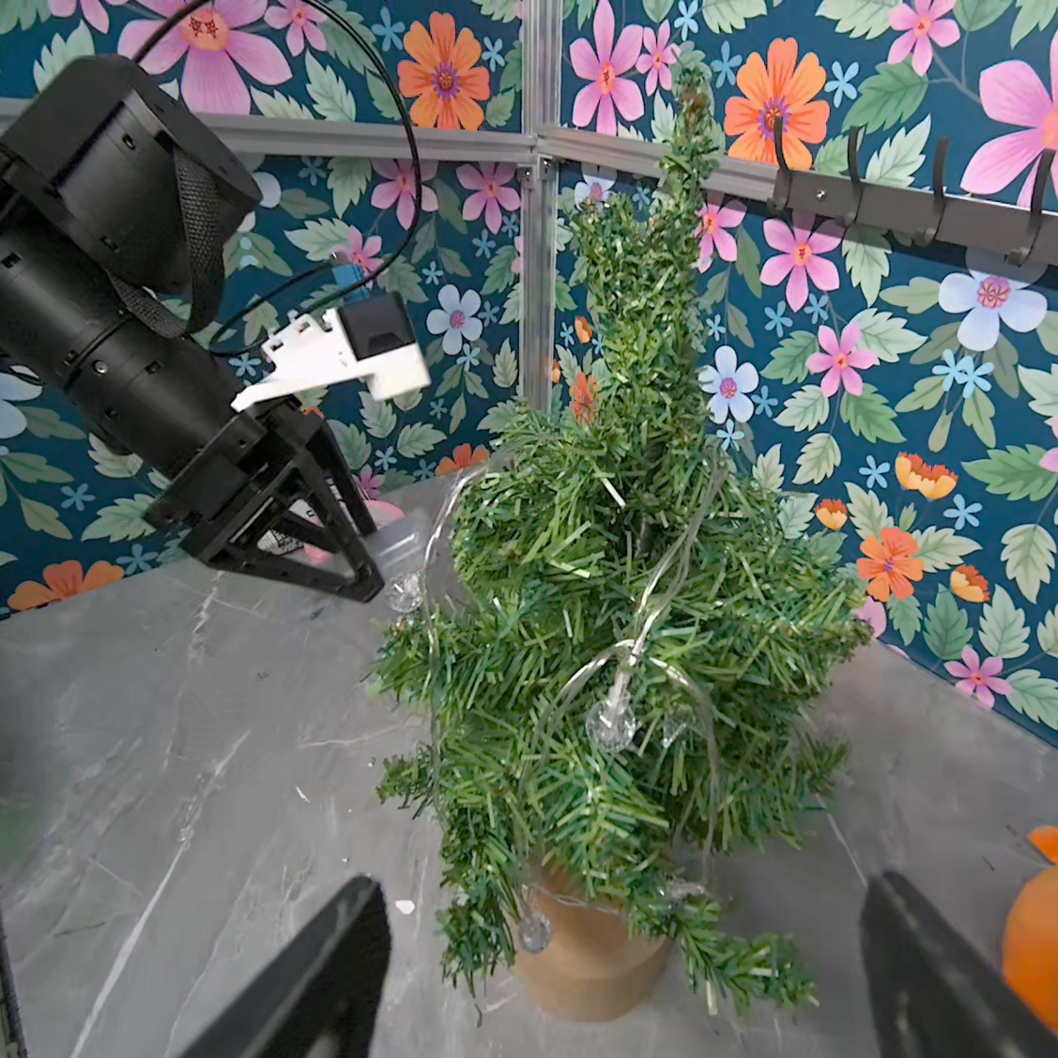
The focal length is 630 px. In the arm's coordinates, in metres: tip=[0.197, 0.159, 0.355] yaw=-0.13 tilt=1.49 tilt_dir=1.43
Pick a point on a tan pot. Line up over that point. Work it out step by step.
Tan pot: at (589, 975)
Spot straight below the gripper: below the image
Gap right in the image ≈ 0.013 m
Gap up in the image ≈ 0.139 m
Image right, in the arm's axes = (cos(yaw), sin(yaw)) = (cos(-0.13), sin(-0.13)) = (0.992, -0.130)
Image up, in the arm's axes = (-sin(yaw), cos(yaw)) = (0.130, 0.992)
Move = gap right × image right + gap up × image up = 0.013 × (0.992, -0.130) + 0.139 × (0.130, 0.992) = (0.031, 0.136) m
Target = tip + move = (0.197, 0.159) + (0.031, 0.136) = (0.228, 0.295) m
Distance to move = √(0.031² + 0.136²) = 0.139 m
Lined up to begin with (within 0.02 m)? 0.139 ≥ 0.02, so no
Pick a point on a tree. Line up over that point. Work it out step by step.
Tree: at (632, 654)
Spot straight below the gripper: below the image
Gap right in the image ≈ 0.012 m
Gap up in the image ≈ 0.112 m
Image right, in the arm's axes = (cos(yaw), sin(yaw)) = (cos(-0.13), sin(-0.13)) = (0.992, -0.130)
Image up, in the arm's axes = (-sin(yaw), cos(yaw)) = (0.130, 0.992)
Move = gap right × image right + gap up × image up = 0.012 × (0.992, -0.130) + 0.112 × (0.130, 0.992) = (0.026, 0.110) m
Target = tip + move = (0.197, 0.159) + (0.026, 0.110) = (0.223, 0.269) m
Distance to move = √(0.026² + 0.110²) = 0.113 m
Lined up to begin with (within 0.02 m)? 0.113 ≥ 0.02, so no
